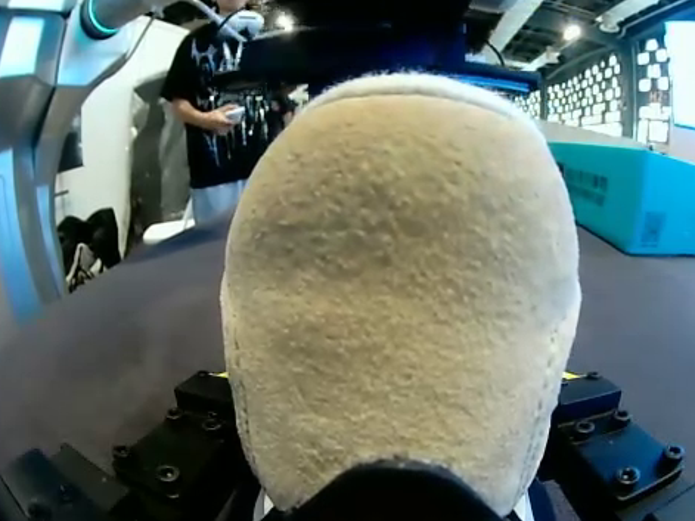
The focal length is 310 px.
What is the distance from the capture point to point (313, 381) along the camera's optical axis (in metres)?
0.05

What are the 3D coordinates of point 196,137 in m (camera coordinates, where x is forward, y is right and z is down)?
(0.978, -0.566, -0.428)

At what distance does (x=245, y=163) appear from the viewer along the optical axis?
3.512ft

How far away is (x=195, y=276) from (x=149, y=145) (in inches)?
110.29

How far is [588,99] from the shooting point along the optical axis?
173.92 inches

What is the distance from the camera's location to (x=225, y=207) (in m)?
1.10

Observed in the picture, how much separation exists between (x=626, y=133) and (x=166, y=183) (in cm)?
736.1

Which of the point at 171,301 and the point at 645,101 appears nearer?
the point at 171,301

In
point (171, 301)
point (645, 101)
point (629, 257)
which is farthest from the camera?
point (645, 101)

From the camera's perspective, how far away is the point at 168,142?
2283 millimetres

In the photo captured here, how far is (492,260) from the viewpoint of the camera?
0.151 ft

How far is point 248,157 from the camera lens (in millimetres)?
1068

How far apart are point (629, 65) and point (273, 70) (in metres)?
7.22

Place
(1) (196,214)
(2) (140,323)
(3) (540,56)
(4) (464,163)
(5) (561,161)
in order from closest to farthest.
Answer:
(4) (464,163) → (2) (140,323) → (5) (561,161) → (1) (196,214) → (3) (540,56)

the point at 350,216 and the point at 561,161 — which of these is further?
the point at 561,161

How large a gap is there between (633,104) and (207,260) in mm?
7012

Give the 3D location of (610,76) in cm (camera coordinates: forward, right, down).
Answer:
(378.2, 521.3, -382.3)

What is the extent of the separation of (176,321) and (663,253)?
0.56 meters

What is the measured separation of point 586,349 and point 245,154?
1143 mm

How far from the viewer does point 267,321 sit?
2.19 inches

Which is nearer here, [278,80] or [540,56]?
[278,80]

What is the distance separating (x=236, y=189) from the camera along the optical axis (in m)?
1.09

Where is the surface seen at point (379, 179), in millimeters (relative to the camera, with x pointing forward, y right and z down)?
(48, 5, -13)
